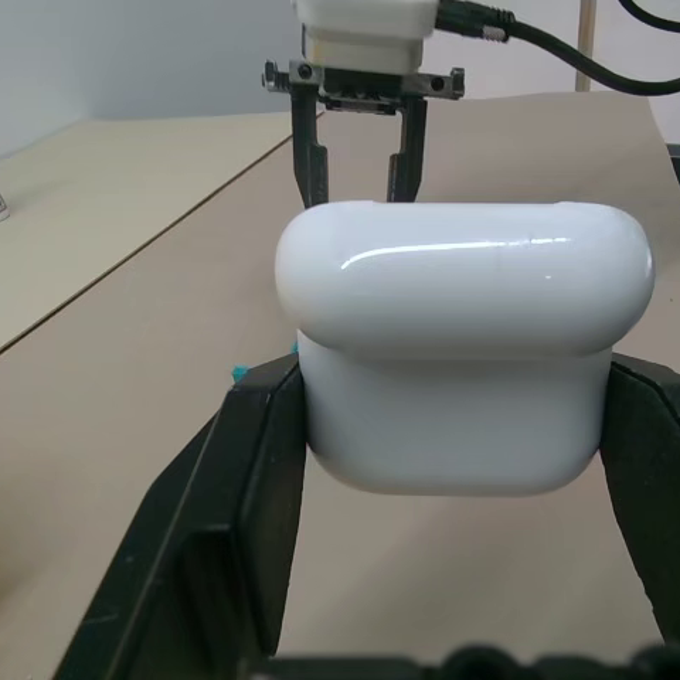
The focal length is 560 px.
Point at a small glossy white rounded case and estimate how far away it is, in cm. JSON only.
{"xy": [459, 326], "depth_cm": 7.2}
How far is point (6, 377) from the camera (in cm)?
28.2
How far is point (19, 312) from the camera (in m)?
0.336
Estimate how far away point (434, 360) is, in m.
0.083
